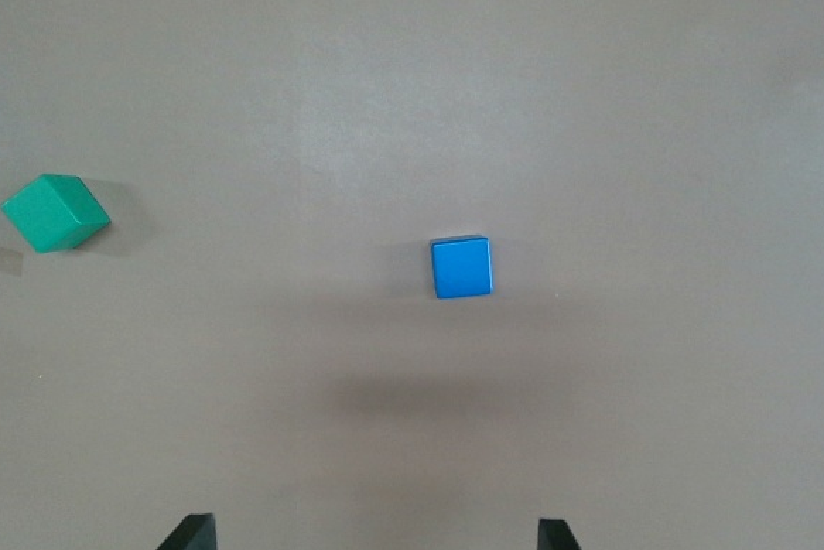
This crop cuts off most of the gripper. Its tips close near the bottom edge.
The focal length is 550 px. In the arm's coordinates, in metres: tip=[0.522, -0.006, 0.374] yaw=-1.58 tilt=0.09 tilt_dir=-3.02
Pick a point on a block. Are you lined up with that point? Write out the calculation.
Block: at (54, 211)
Spot straight below the gripper: (397, 310)
Error right in the picture ~ -0.287 m
Error up in the picture ~ 0.097 m
Picture right, in the arm's axes = (cos(yaw), sin(yaw)) = (cos(-1.58), sin(-1.58)) = (-0.009, -1.000)
Picture up, in the arm's axes = (-sin(yaw), cos(yaw)) = (1.000, -0.009)
Move = error right * picture right + error up * picture up = -0.287 * (-0.009, -1.000) + 0.097 * (1.000, -0.009) = (0.100, 0.286) m
New position = tip + move = (0.522, -0.006) + (0.100, 0.286) = (0.622, 0.280) m
Distance to move = sqrt(0.100**2 + 0.286**2) = 0.303 m
Lined up (within 0.02 m)? 0.303 >= 0.02, so no
